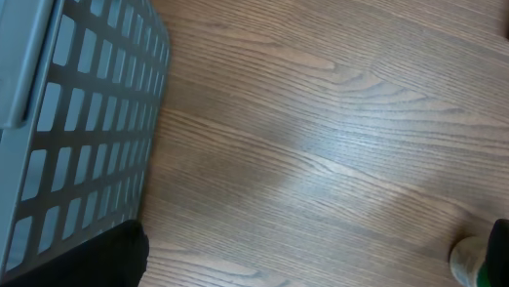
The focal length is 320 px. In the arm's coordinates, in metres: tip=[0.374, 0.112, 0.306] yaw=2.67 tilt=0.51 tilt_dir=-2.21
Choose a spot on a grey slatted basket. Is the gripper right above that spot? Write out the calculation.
Grey slatted basket: at (80, 44)
Spot straight below the gripper: (279, 164)
Gap right in the image ≈ -0.115 m
Gap up in the image ≈ 0.082 m
Image right, in the arm's axes = (cos(yaw), sin(yaw)) = (cos(2.67), sin(2.67)) = (-0.891, 0.454)
Image up, in the arm's axes = (-sin(yaw), cos(yaw)) = (-0.454, -0.891)
Move = gap right × image right + gap up × image up = -0.115 × (-0.891, 0.454) + 0.082 × (-0.454, -0.891) = (0.065, -0.125) m
Target = tip + move = (0.374, 0.112) + (0.065, -0.125) = (0.439, -0.013) m
Distance to move = √(0.065² + (-0.125)²) = 0.141 m
Lined up (within 0.02 m)? 0.141 ≥ 0.02, so no
